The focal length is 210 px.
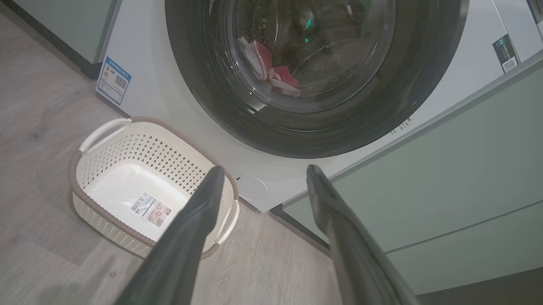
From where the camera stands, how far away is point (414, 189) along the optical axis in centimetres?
57.1

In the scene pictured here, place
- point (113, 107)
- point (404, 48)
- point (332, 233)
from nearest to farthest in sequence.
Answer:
point (332, 233) → point (404, 48) → point (113, 107)

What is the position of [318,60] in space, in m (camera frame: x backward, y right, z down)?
(-0.464, 0.105, -0.226)

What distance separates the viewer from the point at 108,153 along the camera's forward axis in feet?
1.47

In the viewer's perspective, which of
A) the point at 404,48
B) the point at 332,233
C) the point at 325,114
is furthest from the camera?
the point at 325,114

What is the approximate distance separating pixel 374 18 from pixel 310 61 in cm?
15.7

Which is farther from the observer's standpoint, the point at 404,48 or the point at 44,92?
the point at 44,92

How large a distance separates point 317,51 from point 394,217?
551 millimetres

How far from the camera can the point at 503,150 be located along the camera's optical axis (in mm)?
454

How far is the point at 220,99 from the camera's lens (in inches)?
17.83

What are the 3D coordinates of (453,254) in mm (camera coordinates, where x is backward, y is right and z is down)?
(-723, 661, 341)

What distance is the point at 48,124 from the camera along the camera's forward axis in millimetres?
457

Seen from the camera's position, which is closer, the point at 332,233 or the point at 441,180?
the point at 332,233

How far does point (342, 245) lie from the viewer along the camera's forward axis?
0.07 meters

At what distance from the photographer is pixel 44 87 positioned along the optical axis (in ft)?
1.61

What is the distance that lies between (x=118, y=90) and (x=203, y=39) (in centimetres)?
31.0

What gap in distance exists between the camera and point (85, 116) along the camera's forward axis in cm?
52.4

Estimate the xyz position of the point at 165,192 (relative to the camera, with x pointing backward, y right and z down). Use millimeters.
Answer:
(-563, -289, 85)

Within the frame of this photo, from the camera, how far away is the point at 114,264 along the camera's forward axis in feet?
1.35

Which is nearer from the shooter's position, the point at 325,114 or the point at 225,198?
the point at 325,114

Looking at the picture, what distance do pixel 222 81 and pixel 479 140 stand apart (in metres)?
0.59

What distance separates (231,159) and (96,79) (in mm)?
466

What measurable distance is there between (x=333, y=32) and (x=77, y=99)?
66.1 centimetres
